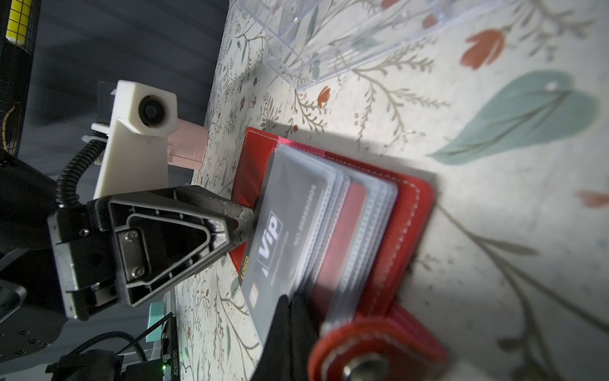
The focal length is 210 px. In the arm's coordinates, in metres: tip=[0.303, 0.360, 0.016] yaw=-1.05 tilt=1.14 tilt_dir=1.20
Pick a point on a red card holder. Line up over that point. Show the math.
Red card holder: pixel (379, 312)
Where the gripper would land: (318, 306)
Error right in the image ≈ 0.038 m
Error up in the image ≈ 0.005 m (measured parallel to the ground, though from here the point appears below the landing spot)
Image right, in the arm's axes = (cos(yaw), sin(yaw)) = (cos(-1.05), sin(-1.05)) = (0.498, -0.867)
Image up, in the arm's axes = (-sin(yaw), cos(yaw)) = (0.867, 0.498)
Move = error right × image right + error up × image up = 0.038 × (0.498, -0.867) + 0.005 × (0.867, 0.498) = (0.023, -0.030) m
Goal = tip + move = (0.303, 0.360) + (0.023, -0.030) = (0.326, 0.330) m
Distance to move = √(0.023² + (-0.030)²) = 0.038 m
Lined up before the move (within 0.02 m)? 0.038 ≥ 0.02, so no
